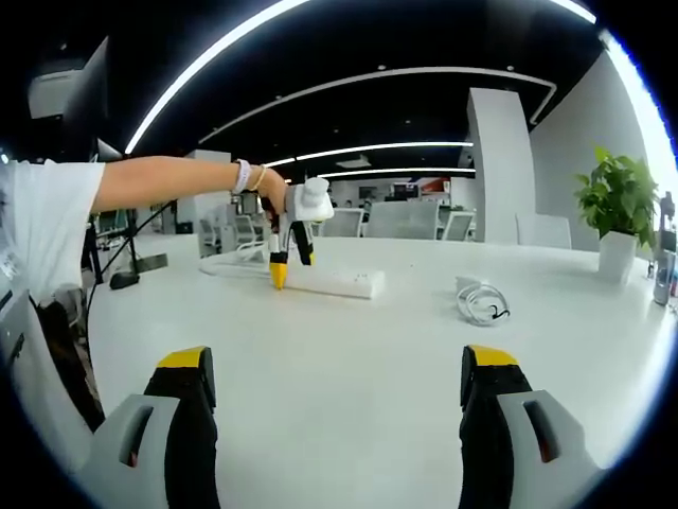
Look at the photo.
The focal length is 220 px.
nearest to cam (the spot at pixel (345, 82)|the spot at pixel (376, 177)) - the spot at pixel (345, 82)
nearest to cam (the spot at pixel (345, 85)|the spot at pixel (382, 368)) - the spot at pixel (382, 368)
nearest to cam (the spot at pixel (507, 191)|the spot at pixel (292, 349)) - the spot at pixel (292, 349)
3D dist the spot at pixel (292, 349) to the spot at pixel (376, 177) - 4.96 meters
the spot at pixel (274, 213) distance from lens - 0.39 meters
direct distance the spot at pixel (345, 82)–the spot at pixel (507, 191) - 2.47 meters
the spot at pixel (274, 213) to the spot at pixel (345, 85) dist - 3.12 meters
